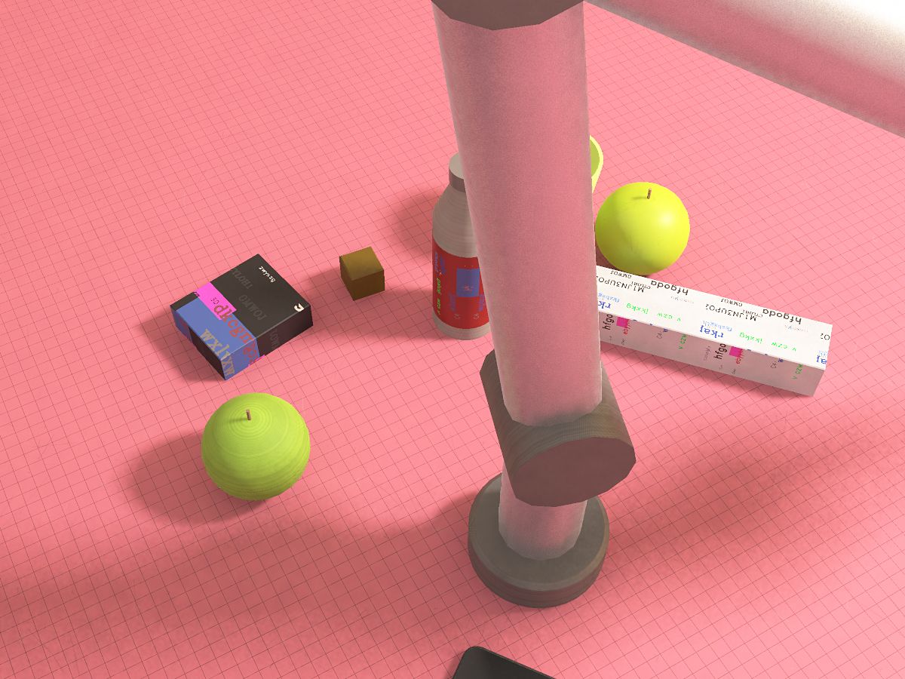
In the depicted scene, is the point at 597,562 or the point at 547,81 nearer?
the point at 547,81

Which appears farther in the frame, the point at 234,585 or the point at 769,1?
the point at 234,585

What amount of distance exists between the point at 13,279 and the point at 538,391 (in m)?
0.54

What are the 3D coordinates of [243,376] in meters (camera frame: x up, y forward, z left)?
(-0.029, 0.884, 0.163)

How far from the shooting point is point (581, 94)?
0.45 m

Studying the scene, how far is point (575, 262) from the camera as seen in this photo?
519mm

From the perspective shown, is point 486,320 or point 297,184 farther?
point 297,184

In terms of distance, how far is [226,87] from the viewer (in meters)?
1.09

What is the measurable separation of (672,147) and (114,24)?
57.4 centimetres

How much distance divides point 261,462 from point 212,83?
477mm

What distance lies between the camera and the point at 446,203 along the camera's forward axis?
31.96 inches

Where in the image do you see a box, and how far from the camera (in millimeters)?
[712,331], 871 millimeters

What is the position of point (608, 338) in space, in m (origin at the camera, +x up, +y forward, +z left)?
(0.001, 0.904, -0.124)

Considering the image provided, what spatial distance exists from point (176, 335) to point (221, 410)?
14.4 centimetres

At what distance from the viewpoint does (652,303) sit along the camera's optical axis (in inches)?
34.92

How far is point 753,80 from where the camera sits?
3.637 feet

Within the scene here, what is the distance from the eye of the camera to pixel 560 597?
2.482 feet

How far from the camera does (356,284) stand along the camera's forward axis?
36.09 inches
